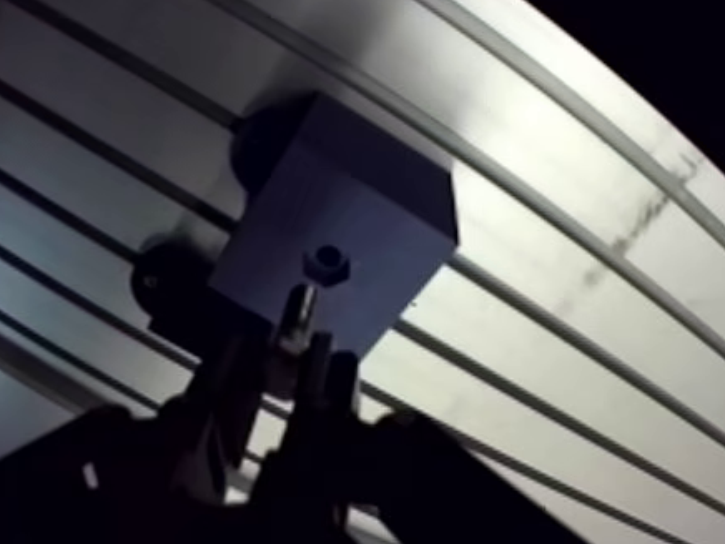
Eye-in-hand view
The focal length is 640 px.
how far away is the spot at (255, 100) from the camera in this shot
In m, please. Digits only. 0.289
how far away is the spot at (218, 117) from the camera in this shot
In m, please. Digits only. 0.299
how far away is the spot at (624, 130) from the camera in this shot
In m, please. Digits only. 0.280
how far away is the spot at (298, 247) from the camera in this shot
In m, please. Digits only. 0.247
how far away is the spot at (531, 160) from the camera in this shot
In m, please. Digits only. 0.293
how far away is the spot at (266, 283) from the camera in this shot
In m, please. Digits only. 0.256
